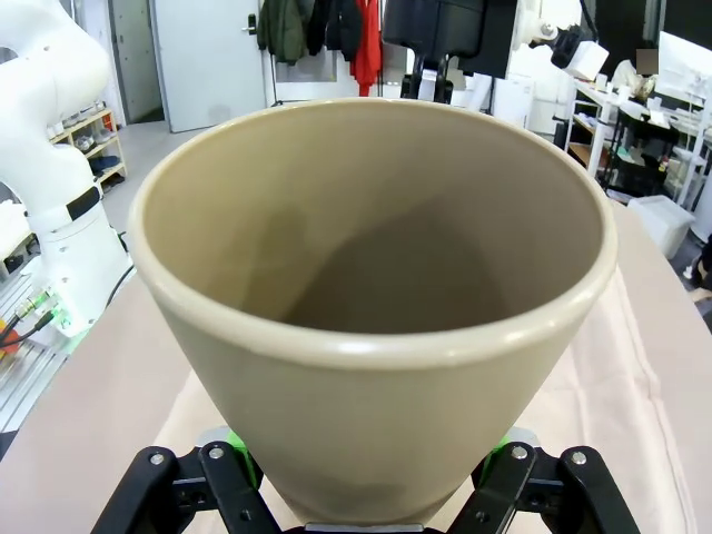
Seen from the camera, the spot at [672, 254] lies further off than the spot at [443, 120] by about 6 ft.
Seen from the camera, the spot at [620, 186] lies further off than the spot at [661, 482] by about 7 ft.
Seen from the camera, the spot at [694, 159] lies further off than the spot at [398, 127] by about 6 ft.
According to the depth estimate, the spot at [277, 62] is 11 ft from the camera.
